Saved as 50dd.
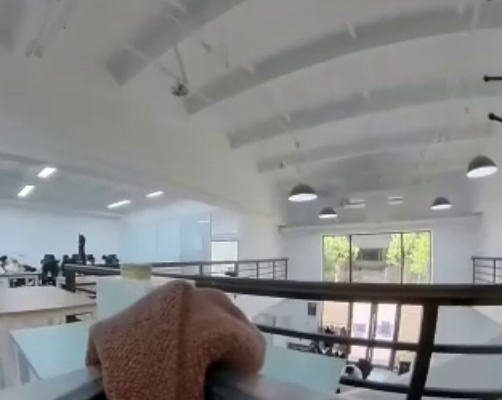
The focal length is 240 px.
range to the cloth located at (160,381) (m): 0.06
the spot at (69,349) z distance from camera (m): 0.60
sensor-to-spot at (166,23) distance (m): 2.55
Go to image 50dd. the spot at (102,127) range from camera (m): 2.87
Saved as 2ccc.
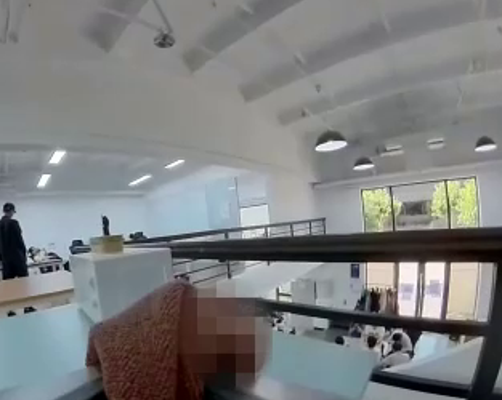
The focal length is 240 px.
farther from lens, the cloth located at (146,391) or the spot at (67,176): spot at (67,176)
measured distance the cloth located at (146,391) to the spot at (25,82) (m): 3.39
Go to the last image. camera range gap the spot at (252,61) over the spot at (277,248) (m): 3.46
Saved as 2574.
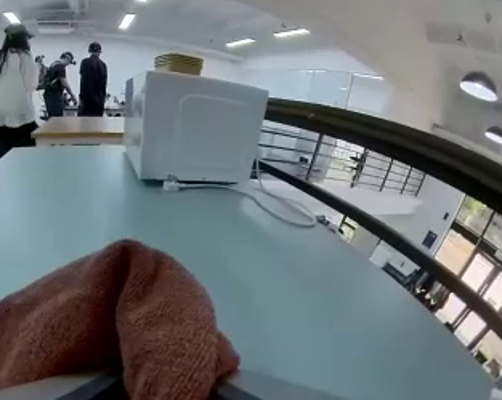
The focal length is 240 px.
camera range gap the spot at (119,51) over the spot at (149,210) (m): 4.47
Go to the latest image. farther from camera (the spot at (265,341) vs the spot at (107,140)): spot at (107,140)
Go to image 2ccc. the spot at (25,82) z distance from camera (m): 1.90
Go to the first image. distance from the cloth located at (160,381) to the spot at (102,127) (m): 3.58
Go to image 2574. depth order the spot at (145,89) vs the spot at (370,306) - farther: spot at (145,89)
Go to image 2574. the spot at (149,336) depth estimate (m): 0.07
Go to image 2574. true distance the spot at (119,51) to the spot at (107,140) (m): 5.35
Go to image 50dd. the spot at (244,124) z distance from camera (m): 5.32
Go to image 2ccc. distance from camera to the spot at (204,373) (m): 0.07
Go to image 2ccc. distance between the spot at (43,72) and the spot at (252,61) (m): 3.34
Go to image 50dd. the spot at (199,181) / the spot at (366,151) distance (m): 3.76
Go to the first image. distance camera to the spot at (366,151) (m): 5.67
